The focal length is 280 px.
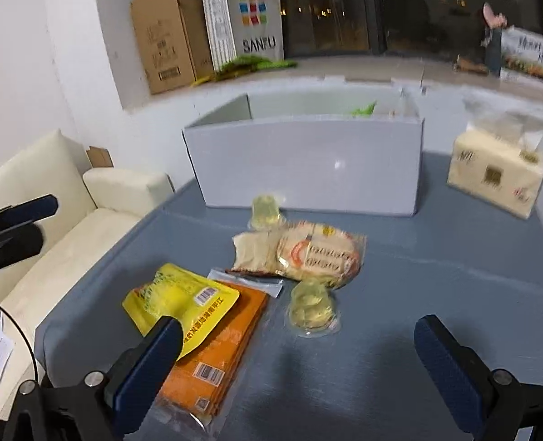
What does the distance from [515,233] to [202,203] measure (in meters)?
0.432

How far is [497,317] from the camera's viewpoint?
0.566ft

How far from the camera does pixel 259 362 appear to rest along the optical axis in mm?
198

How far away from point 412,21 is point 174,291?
40.93 inches

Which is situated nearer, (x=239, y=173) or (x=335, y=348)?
(x=335, y=348)

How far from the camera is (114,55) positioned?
722 millimetres

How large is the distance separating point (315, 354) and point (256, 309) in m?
0.064

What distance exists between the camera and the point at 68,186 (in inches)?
40.66

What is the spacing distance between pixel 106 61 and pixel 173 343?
3.325 feet

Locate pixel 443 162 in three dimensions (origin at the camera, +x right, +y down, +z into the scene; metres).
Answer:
(0.285, -0.102, 0.397)

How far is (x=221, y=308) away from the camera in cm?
22.1

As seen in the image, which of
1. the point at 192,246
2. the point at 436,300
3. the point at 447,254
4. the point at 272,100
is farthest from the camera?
the point at 272,100

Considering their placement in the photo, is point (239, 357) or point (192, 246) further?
point (192, 246)

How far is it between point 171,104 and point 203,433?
762 millimetres

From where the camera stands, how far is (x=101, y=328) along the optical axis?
9.79 inches

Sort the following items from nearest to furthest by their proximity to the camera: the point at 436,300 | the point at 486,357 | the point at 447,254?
the point at 486,357, the point at 436,300, the point at 447,254

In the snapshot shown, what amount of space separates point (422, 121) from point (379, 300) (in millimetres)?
177

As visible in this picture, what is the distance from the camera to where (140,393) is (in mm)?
67

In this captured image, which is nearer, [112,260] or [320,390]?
[320,390]

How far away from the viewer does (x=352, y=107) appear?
0.432 m

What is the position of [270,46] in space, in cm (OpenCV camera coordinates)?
(-1.7, -65.9, 91.0)

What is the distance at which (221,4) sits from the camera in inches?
26.93

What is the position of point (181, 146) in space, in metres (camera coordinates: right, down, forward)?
(-0.270, -0.221, 0.786)
